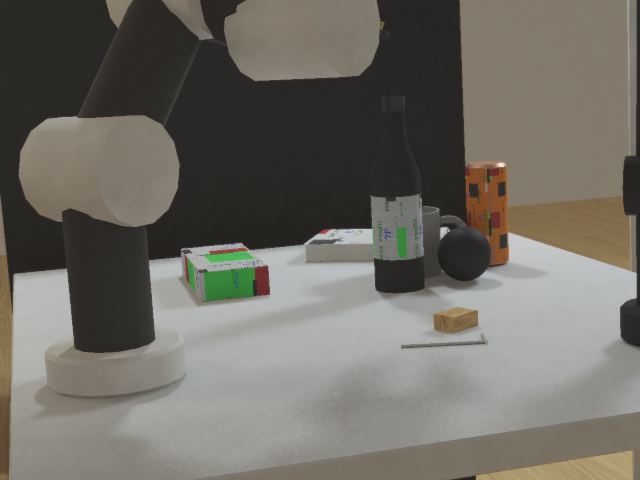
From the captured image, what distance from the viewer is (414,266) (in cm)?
130.4

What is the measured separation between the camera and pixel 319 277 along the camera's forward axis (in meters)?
1.426

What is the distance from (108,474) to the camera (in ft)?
2.529

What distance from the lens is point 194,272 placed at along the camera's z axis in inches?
53.56

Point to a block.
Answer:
(455, 319)

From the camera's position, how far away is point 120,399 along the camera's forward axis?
94.5 centimetres

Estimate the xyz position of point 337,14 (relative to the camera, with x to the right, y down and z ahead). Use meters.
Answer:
(0.015, -0.194, 0.945)

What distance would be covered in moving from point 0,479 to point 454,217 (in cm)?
149.1

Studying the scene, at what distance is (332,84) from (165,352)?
90.2 cm

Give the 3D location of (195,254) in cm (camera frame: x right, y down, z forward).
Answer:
(-16.3, 1.9, 143.6)

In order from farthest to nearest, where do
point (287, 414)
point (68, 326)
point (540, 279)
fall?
point (540, 279) > point (68, 326) > point (287, 414)

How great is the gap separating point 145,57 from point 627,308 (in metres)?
0.499

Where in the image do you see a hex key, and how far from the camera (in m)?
(447, 343), 1.057 m

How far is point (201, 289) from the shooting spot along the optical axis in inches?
51.73

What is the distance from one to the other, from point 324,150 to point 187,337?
70.8 cm

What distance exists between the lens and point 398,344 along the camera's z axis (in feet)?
3.522

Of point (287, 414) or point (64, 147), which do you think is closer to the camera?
point (287, 414)

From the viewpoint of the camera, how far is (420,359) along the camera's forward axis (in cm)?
101.7

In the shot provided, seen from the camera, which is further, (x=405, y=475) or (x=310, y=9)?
(x=310, y=9)
